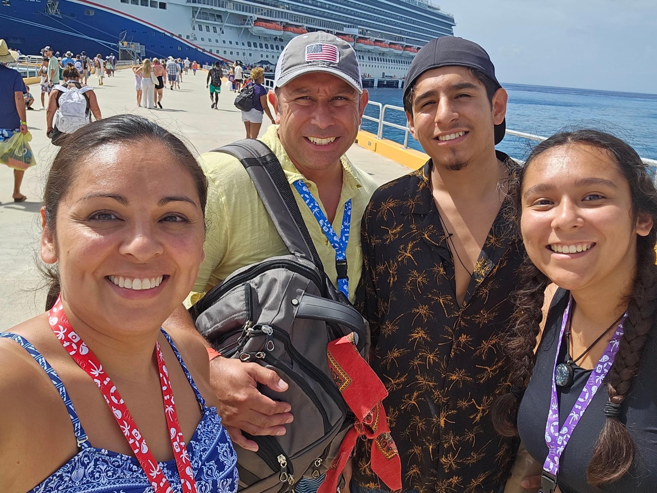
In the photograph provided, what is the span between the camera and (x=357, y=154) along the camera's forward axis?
11664 mm

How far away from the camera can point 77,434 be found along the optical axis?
1.12 m

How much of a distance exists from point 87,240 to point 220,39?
58.3 m

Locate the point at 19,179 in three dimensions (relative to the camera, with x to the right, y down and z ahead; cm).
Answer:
(-412, -89, 698)

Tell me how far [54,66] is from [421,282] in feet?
60.7

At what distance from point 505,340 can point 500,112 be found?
1.01m

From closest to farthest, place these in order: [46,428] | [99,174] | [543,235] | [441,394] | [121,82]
[46,428] → [99,174] → [543,235] → [441,394] → [121,82]

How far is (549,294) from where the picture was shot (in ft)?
6.45

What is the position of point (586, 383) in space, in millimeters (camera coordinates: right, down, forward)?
(803, 428, 1630)

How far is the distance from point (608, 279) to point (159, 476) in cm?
143

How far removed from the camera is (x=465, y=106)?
6.93ft

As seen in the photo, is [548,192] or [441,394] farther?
[441,394]

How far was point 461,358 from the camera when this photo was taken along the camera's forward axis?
1.99 metres

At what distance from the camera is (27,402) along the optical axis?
1037 mm

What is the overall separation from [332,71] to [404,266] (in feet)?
2.73

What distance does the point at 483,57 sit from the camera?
2.14 meters

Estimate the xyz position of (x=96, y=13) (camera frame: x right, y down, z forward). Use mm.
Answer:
(-20422, -20555, 46094)

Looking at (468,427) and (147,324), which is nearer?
(147,324)

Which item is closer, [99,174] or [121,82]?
[99,174]

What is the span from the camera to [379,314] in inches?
87.0

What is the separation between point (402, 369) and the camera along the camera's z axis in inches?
81.9

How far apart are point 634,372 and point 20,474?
5.17 ft

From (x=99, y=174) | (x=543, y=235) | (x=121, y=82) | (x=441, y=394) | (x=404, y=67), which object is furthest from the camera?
(x=404, y=67)
